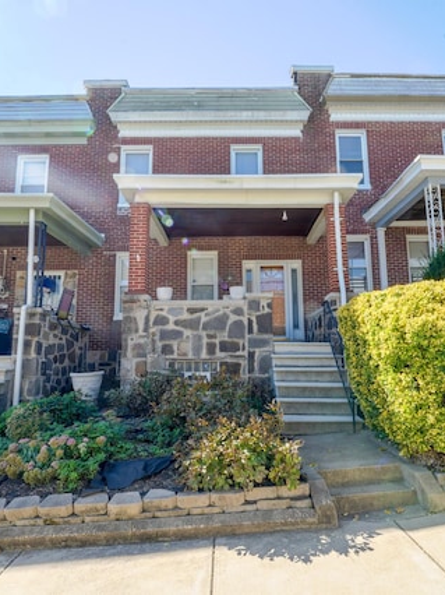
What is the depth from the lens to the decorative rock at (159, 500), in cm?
343.6
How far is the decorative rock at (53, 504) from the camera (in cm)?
338.9
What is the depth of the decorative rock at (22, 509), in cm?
337.3
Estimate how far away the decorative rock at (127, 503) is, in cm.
340.2
